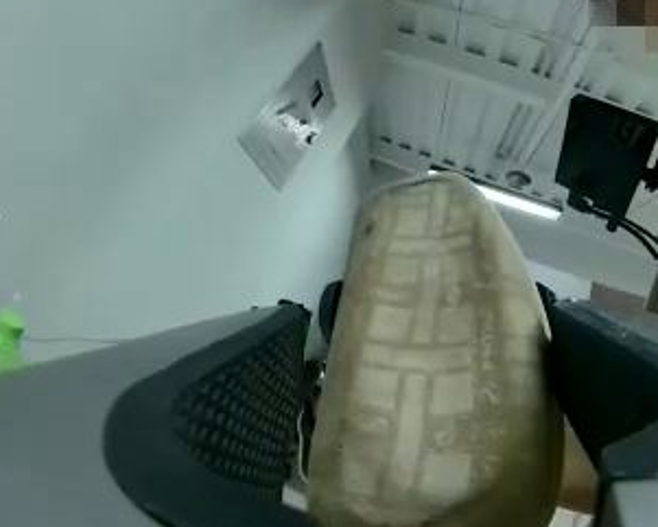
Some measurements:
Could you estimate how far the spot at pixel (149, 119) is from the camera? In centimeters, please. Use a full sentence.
From the viewpoint of this photo, the spot at pixel (149, 119) is 108.3 centimeters away.
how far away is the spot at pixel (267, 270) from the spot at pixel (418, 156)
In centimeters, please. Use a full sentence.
A straight line from the spot at pixel (418, 156) to the spot at pixel (267, 270) would be 224.3 centimeters long.
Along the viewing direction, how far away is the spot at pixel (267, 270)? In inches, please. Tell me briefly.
The depth of the spot at pixel (267, 270) is 78.2 inches.
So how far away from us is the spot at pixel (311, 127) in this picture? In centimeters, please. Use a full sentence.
In this image, the depth of the spot at pixel (311, 127) is roughly 163.6 centimeters.
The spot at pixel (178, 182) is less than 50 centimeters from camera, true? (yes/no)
No
